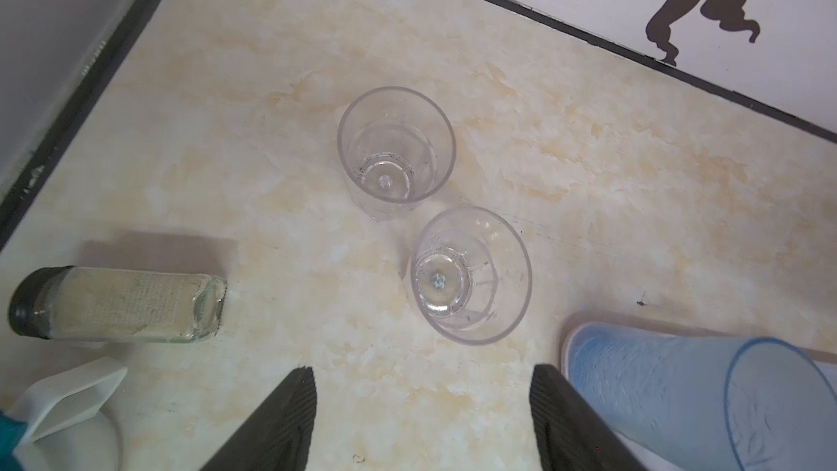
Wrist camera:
Is the bottle seen at (69, 302) positioned to the left or right of the gripper in this frame?
Left

please estimate depth for the bottle seen at (69, 302)
I need it in millimetres.
~203 millimetres

